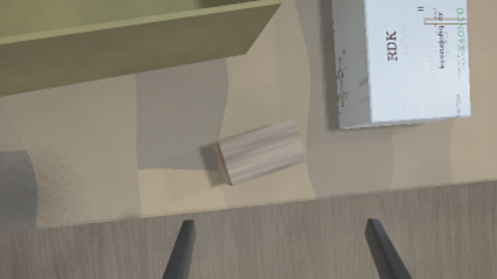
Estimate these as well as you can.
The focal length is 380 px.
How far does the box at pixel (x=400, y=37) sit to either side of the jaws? From here, 6.9 cm to the right.
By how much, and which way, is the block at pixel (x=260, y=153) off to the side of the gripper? Roughly 0.7 cm to the left.
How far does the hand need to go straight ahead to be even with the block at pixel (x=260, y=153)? 6.5 cm forward.
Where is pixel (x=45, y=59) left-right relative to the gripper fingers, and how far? Probably 9.4 cm to the left.
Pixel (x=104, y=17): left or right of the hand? Left, as far as I can tell.
